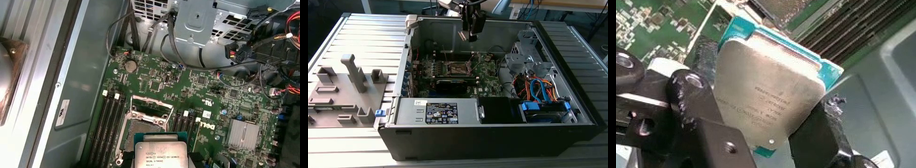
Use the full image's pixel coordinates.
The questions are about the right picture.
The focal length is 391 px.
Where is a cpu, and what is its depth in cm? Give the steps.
Location: (767, 97)
Endpoints: (716, 63), (808, 115)
Span in pixels = √((808 - 716)² + (115 - 63)²) = 106 px
True span ≈ 4.0 cm
Distance from the camera = focal length · true span / span in pixels = 391 · 4.0 / 106 = 14.8 cm
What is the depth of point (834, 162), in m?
0.125
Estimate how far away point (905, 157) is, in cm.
22.7
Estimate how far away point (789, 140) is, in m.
0.153
